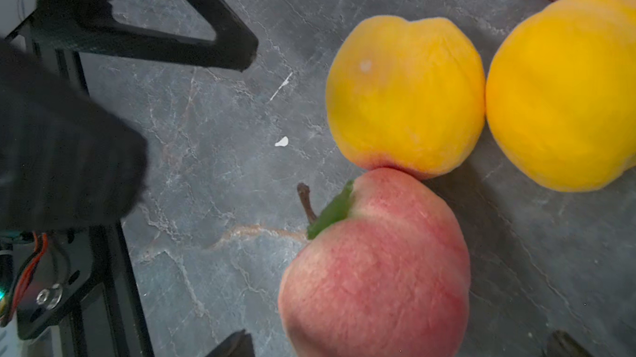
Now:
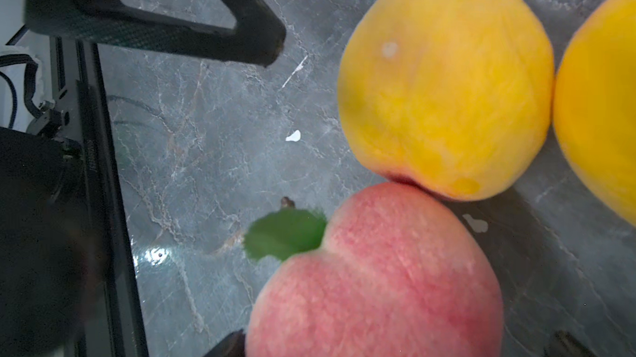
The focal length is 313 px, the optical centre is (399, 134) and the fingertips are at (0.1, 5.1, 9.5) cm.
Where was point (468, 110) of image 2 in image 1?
[423, 106]
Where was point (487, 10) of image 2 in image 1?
[432, 35]
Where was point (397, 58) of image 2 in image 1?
[372, 72]
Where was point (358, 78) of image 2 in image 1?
[343, 88]
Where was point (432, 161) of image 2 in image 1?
[400, 145]
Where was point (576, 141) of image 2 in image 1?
[501, 127]
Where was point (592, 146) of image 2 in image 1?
[512, 130]
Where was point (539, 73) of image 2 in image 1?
[473, 78]
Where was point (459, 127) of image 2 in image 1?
[418, 119]
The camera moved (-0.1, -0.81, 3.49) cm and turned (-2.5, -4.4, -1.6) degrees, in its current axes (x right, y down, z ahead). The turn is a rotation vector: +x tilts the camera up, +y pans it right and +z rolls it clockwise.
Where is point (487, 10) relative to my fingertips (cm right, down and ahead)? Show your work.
In image 1: (432, 35)
Lens distortion: small
Without the rotation = (432, 35) rotated by (2.5, 4.4, 1.6) degrees = (460, 20)
Parallax in x = 460 - 487 = -27 px
Pixels from centre = 460 - 399 = 61 px
Depth = (focal length * move right - pixels from centre * move ahead) / parallax = (313 * (-0.1) - 61 * 3.49) / (-27) = (-31.3 - 212.89) / (-27) = -244.19 / (-27) = 9.0 cm
Right of the camera ≈ 2.6 cm
Down from the camera ≈ -3.3 cm
Offset = (right, down, depth) - fingertips = (2.6, -3.3, 9.0) - (0.1, 5.1, 9.5) = (2.5, -8.4, -0.5) cm
Would the fingertips close on that exact spot? no
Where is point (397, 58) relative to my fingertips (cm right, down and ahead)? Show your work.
In image 1: (372, 72)
Lens distortion: small
Without the rotation = (372, 72) rotated by (2.5, 4.4, 1.6) degrees = (398, 58)
Parallax in x = 398 - 397 = 1 px, too small to triangulate
Depth by eye ≈ 9.3 cm
Right of the camera ≈ -0.1 cm
Down from the camera ≈ -2.1 cm
Offset = (right, down, depth) - fingertips = (-0.1, -2.1, 9.3) - (0.1, 5.1, 9.5) = (-0.2, -7.2, -0.2) cm
Would the fingertips close on that exact spot? no
